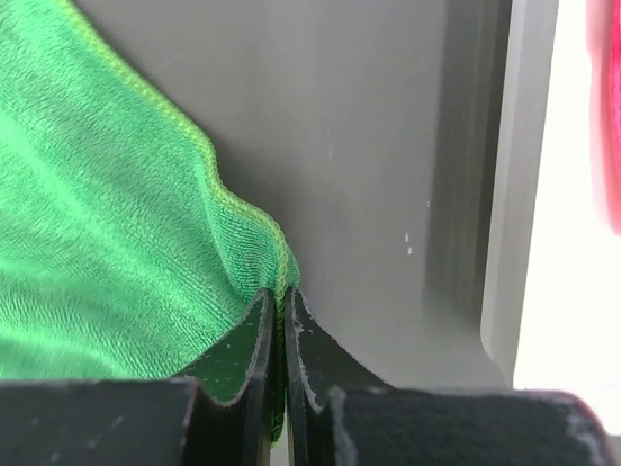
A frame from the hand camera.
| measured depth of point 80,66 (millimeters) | 153 |
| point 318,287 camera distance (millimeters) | 173 |
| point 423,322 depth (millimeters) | 176 |
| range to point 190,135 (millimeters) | 157 |
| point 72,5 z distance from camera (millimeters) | 154 |
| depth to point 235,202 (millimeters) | 152 |
